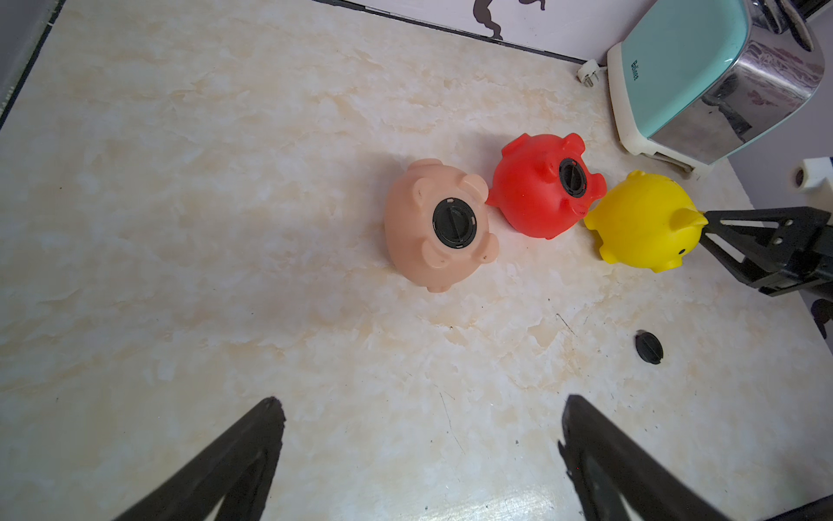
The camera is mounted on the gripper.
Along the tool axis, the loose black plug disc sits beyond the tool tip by 224 millimeters.
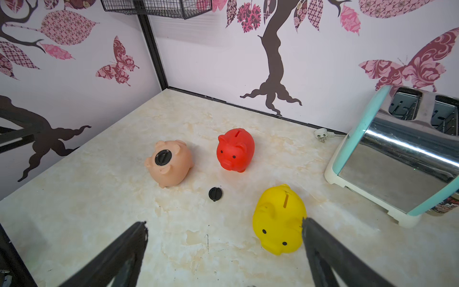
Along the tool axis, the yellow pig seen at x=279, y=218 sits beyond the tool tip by 135 millimeters.
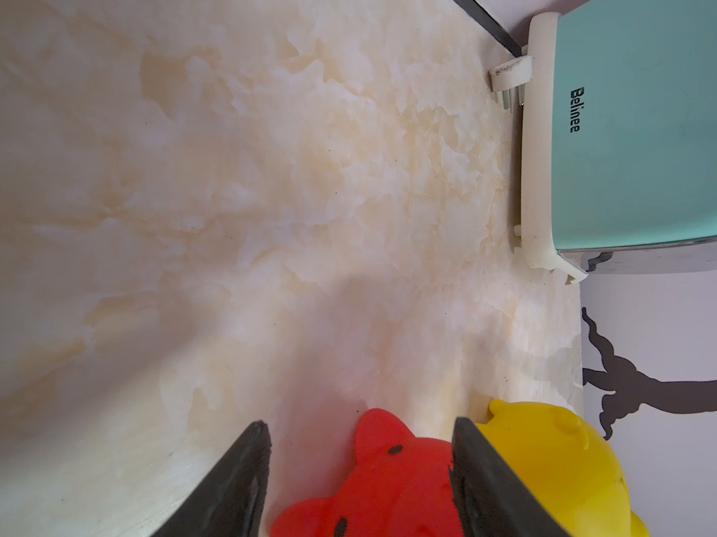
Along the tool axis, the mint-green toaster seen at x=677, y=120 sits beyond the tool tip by 220 millimeters.
